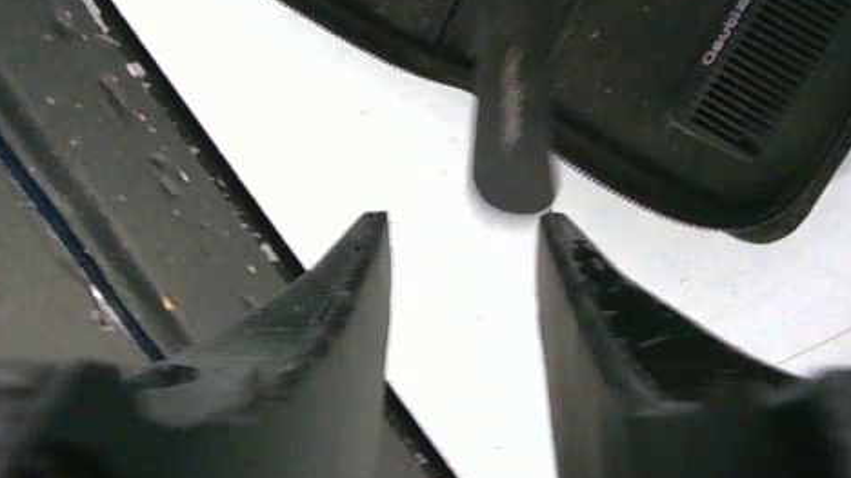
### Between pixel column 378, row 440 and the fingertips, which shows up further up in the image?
the fingertips

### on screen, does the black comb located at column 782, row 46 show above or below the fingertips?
above

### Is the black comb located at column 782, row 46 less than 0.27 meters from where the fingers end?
yes

